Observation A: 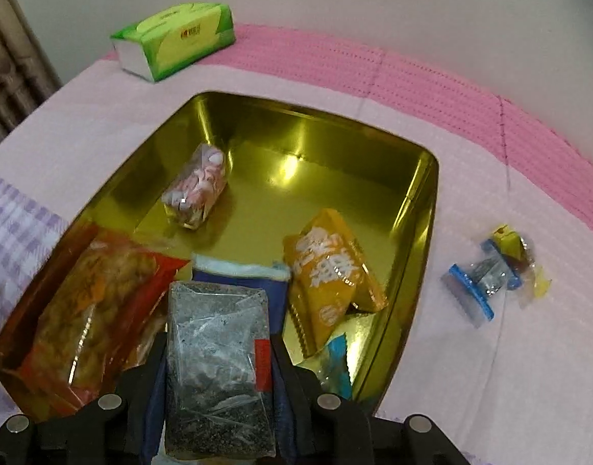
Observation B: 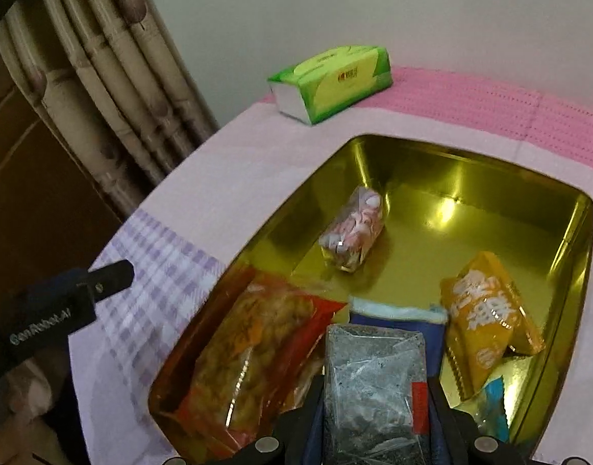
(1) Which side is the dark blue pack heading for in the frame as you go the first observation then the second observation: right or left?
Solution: Right.
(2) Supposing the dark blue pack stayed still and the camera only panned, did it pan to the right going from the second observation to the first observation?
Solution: Yes.
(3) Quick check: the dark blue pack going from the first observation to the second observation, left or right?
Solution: Right.
